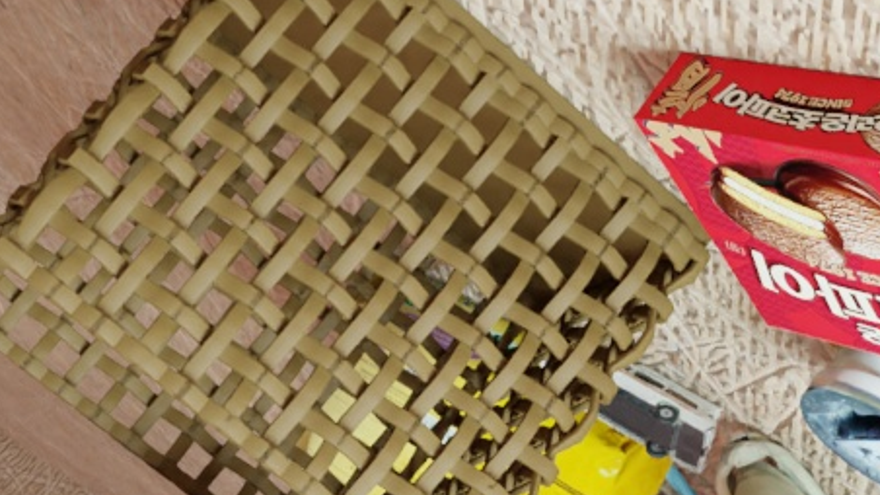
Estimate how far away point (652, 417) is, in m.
1.00
